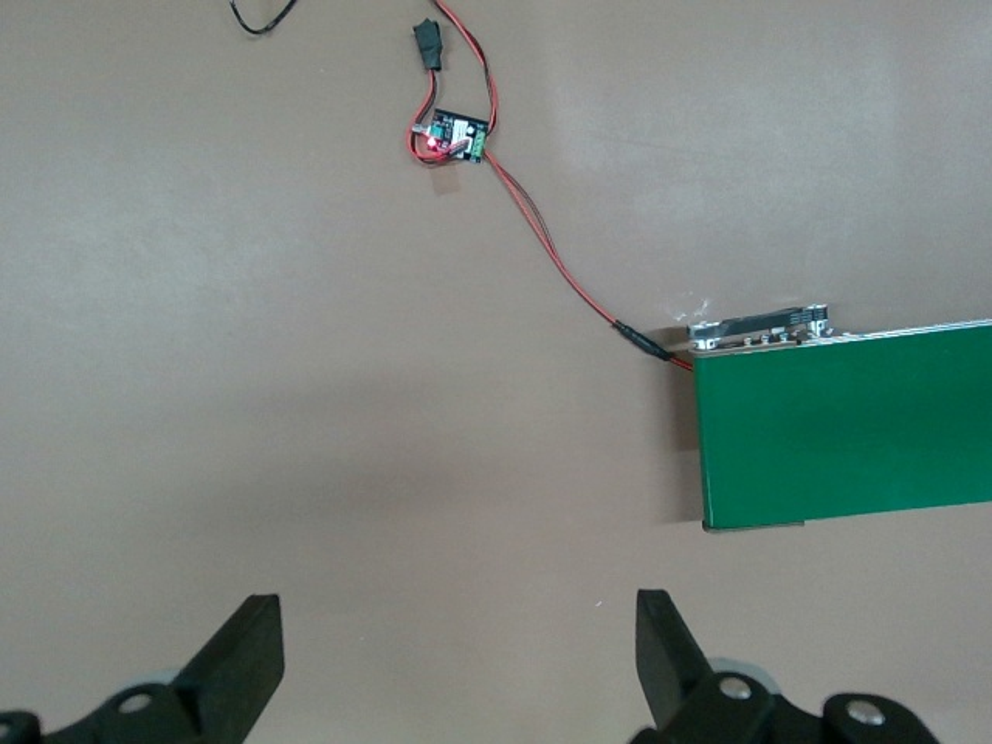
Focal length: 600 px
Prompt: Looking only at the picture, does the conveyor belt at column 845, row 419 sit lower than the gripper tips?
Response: no

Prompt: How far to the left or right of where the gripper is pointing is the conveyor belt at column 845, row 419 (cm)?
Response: right by 28.9

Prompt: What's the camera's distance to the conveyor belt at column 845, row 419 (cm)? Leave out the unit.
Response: 48.4

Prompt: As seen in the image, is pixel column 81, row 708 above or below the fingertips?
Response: below

